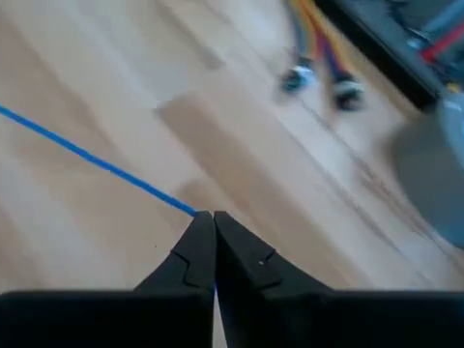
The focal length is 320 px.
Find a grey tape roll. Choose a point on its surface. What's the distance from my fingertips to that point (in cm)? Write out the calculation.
Where the fingertips would meet: at (216, 228), depth ≈ 10.9 cm
Grey tape roll: at (446, 145), depth ≈ 24.7 cm
Forward = object depth - fingertip depth = 24.7 - 10.9 = 13.8 cm
Right of the fingertips ≈ 19.6 cm
Down from the fingertips ≈ -4.2 cm
Straight-line distance = √(forward² + right² + down²) = √(13.8² + 19.6² + (-4.2)²) = 24.3 cm
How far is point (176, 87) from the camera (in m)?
0.232
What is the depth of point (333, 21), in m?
0.356
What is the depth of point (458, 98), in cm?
28.3
